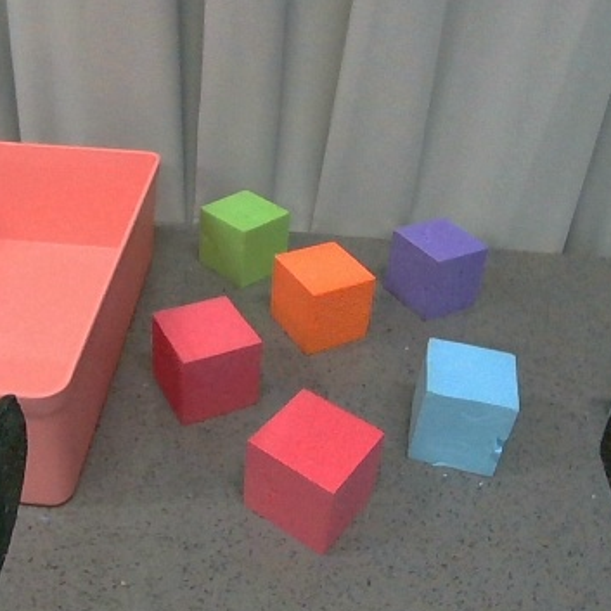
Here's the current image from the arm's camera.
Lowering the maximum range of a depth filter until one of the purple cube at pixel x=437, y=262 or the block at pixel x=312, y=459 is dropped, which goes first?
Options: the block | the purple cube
the purple cube
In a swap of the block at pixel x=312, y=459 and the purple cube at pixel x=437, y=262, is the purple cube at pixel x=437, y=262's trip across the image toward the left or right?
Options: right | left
left
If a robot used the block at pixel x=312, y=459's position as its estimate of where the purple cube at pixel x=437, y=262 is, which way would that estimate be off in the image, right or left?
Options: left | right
left
